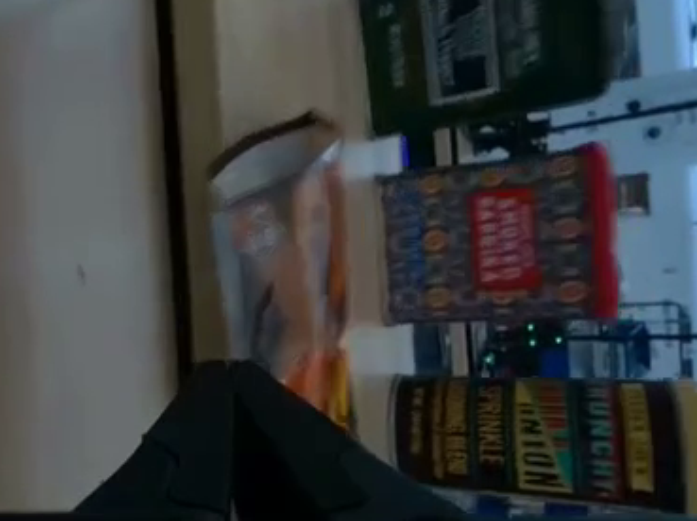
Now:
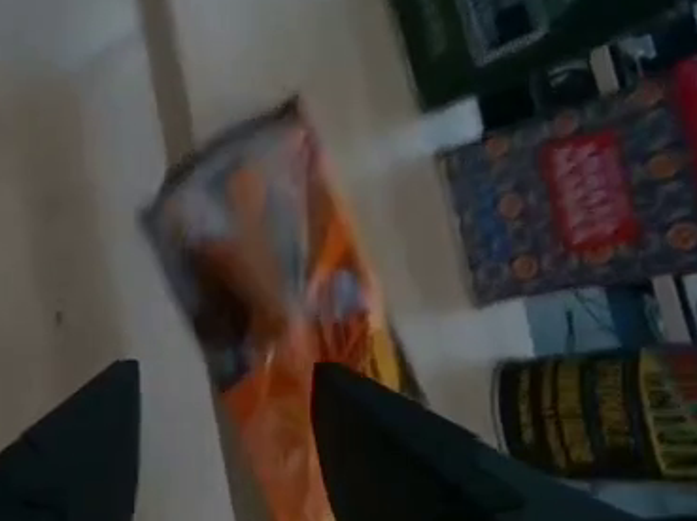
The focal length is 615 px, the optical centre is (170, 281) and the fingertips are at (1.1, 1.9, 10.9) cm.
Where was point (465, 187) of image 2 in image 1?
[396, 215]
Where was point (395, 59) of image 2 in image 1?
[357, 81]
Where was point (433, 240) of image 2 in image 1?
[365, 260]
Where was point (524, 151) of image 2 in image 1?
[454, 193]
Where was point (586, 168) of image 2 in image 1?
[503, 219]
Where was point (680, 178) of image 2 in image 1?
[577, 242]
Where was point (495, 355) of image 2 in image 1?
[393, 371]
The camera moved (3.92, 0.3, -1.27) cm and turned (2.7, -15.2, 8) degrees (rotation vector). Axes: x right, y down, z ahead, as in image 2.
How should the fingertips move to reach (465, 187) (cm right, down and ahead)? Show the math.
Same point in image 1: (396, 215)
Lens distortion: small
Corrected for the turn = (396, 215) rotated by (-2.7, 15.2, -8) degrees = (592, 189)
Parallax in x = 592 - 465 = 127 px
Pixels from centre = 592 - 170 = 422 px
Depth = (focal length * move right - pixels from centre * move ahead) / parallax = (615 * 3.92 - 422 * (-1.27)) / 127 = (2410.8 - (-535.94)) / 127 = 2946.74 / 127 = 23.2 cm
Right of the camera = (x - centre x) * depth / focal length = (465 - 170) * 23.2 / 615 = 11.1 cm
Down from the camera = (y - centre y) * depth / focal length = (187 - 281) * 23.2 / 615 = -3.5 cm
Offset = (right, down, depth) - fingertips = (11.1, -3.5, 23.2) - (1.1, 1.9, 10.9) = (10.0, -5.4, 12.3) cm
Is that point where the fingertips would close? no
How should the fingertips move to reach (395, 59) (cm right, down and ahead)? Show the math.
Same point in image 1: (357, 81)
Lens distortion: small
Corrected for the turn = (357, 81) rotated by (-2.7, 15.2, -8) degrees = (518, 52)
Parallax in x = 518 - 395 = 123 px
Pixels from centre = 518 - 170 = 348 px
Depth = (focal length * move right - pixels from centre * move ahead) / parallax = (615 * 3.92 - 348 * (-1.27)) / 123 = (2410.8 - (-441.96)) / 123 = 2852.76 / 123 = 23.2 cm
Right of the camera ≈ 8.6 cm
Down from the camera ≈ -8.5 cm
Offset = (right, down, depth) - fingertips = (8.6, -8.5, 23.2) - (1.1, 1.9, 10.9) = (7.5, -10.4, 12.3) cm
Is that point where the fingertips would close? no
